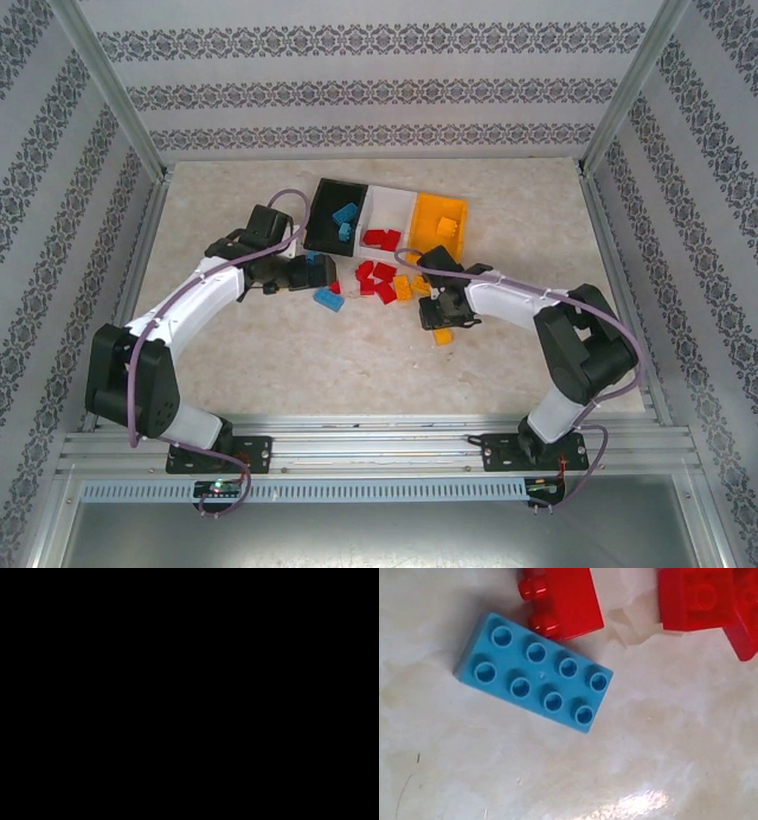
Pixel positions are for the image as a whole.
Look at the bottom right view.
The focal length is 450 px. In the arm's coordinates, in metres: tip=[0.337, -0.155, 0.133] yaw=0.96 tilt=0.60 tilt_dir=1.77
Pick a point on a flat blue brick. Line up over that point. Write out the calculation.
Flat blue brick: pixel (533, 671)
Going straight down, the gripper lands at: (474, 717)
Error right in the picture ≈ 0.021 m
Error up in the picture ≈ 0.022 m
Picture right, in the arm's axes = (cos(yaw), sin(yaw)) = (cos(0.96), sin(0.96)) = (0.574, 0.819)
Picture up, in the arm's axes = (-sin(yaw), cos(yaw)) = (-0.819, 0.574)
Move = error right · picture right + error up · picture up = 0.021 · (0.574, 0.819) + 0.022 · (-0.819, 0.574) = (-0.006, 0.030) m
Goal = tip + move = (0.337, -0.155) + (-0.006, 0.030) = (0.331, -0.125) m
Distance to move = √((-0.006)² + 0.030²) = 0.031 m
Already lined up (within 0.02 m)? 0.031 ≥ 0.02, so no
